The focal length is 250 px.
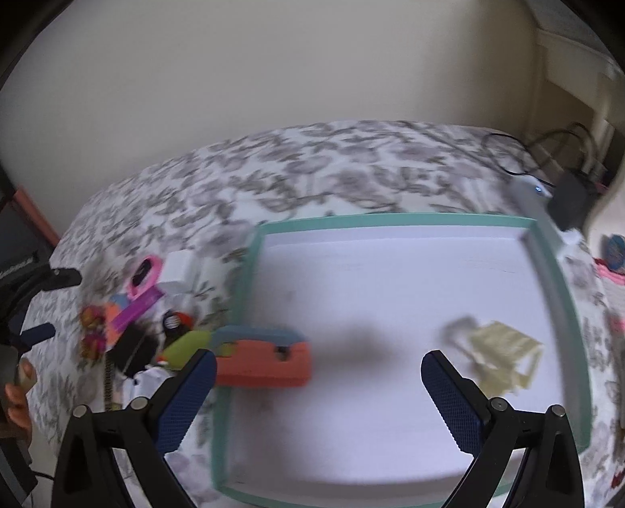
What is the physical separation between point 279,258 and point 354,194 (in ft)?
0.377

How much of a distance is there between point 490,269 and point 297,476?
23.8cm

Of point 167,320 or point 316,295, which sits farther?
point 316,295

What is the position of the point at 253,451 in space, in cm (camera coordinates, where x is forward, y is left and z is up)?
(13.5, 4.5, -14.4)

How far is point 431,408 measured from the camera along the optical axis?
0.133 meters

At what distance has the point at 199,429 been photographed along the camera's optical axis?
15.2 cm

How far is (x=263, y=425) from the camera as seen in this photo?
14.8cm

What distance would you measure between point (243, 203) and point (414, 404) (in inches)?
11.49

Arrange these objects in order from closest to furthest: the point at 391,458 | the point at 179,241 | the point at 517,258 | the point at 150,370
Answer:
the point at 391,458 < the point at 150,370 < the point at 517,258 < the point at 179,241

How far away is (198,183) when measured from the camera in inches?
15.07

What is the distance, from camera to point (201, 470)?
127 mm

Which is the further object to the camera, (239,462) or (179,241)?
(179,241)

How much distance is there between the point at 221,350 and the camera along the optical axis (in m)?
0.144

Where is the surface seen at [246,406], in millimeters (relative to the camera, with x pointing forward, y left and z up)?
(160, 52, -116)

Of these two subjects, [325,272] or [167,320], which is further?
[325,272]

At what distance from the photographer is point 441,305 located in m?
0.180

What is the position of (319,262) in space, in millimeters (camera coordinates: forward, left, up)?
(229, -6, -8)

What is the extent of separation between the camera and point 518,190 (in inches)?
8.85

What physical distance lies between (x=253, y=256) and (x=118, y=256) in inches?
11.45

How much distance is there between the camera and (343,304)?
19.9 centimetres

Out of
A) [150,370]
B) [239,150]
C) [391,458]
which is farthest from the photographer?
[239,150]

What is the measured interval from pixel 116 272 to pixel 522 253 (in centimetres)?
53.9

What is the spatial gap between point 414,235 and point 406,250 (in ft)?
0.059
